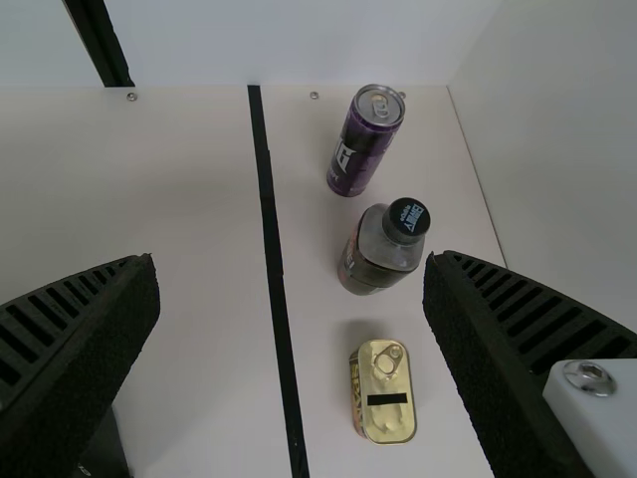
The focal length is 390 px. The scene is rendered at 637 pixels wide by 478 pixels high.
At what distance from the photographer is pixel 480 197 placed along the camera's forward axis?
1.861 feet

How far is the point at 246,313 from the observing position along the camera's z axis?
1.480ft

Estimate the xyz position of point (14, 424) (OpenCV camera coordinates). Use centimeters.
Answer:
(-4.8, 2.9, 6.1)

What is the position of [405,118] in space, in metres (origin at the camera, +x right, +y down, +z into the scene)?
(0.133, -0.185, 0.600)

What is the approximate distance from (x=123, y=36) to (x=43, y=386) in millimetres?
524

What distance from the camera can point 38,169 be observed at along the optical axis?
476mm

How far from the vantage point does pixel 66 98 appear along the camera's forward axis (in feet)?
1.704

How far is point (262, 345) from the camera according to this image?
44.1 centimetres

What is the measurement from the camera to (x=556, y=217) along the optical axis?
17.41 inches

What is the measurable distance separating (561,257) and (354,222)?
0.804 feet

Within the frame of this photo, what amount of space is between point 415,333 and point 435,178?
22.7cm

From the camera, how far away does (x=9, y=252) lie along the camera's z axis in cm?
43.4

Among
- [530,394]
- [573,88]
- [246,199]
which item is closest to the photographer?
[530,394]

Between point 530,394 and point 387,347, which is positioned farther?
point 387,347

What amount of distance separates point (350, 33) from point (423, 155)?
0.649 ft

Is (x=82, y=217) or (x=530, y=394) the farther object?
(x=82, y=217)

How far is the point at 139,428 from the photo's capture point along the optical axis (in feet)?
1.282

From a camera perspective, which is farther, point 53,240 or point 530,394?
point 53,240

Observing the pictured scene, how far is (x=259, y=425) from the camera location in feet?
1.344

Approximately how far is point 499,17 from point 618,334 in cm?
57.0

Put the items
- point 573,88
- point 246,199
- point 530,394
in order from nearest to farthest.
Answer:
point 530,394, point 573,88, point 246,199

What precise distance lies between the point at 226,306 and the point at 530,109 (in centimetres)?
43.2

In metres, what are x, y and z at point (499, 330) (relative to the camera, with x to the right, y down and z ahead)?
(0.035, 0.018, 0.075)
